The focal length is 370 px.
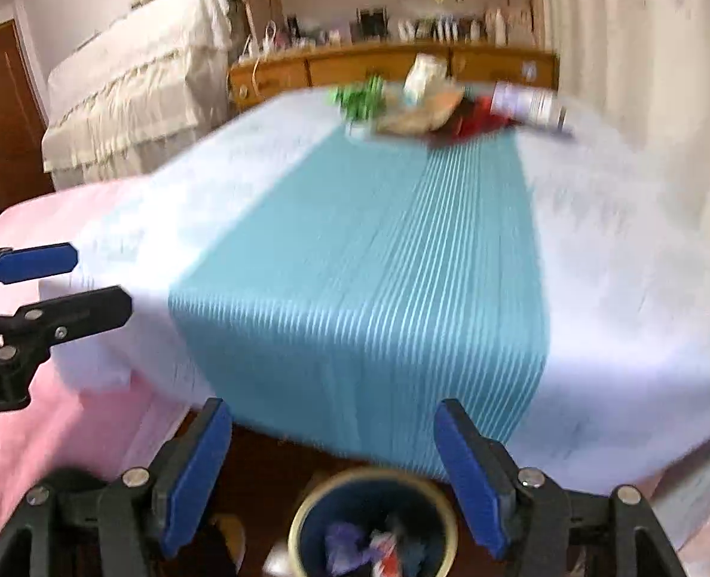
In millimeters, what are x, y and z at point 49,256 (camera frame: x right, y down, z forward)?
(-174, -21, 158)

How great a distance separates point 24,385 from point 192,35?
1518mm

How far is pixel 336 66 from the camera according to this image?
1.05 metres

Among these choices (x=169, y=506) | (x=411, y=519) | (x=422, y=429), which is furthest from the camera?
(x=411, y=519)

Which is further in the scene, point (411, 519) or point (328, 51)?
point (328, 51)

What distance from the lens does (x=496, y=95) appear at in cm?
38.9

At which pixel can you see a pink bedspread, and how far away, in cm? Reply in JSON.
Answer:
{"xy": [51, 434], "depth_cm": 32.1}

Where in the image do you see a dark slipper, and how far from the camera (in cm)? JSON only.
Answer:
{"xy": [218, 565], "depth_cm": 48.6}

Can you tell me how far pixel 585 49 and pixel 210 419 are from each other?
957 mm

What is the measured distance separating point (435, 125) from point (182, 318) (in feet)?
0.96

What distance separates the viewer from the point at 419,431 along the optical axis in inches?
8.45

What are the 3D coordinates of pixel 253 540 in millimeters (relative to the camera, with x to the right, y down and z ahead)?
(-202, 515, 605)

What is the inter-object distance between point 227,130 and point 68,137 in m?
1.72

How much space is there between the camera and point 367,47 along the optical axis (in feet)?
3.22

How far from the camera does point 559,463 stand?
7.63 inches

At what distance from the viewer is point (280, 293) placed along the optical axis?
203 mm

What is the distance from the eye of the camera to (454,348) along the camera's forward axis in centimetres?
16.9

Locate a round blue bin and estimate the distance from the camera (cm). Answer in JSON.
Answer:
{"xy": [373, 545], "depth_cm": 52.7}

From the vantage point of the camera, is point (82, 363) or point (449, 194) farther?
point (82, 363)

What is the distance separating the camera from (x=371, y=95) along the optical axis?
0.44 metres
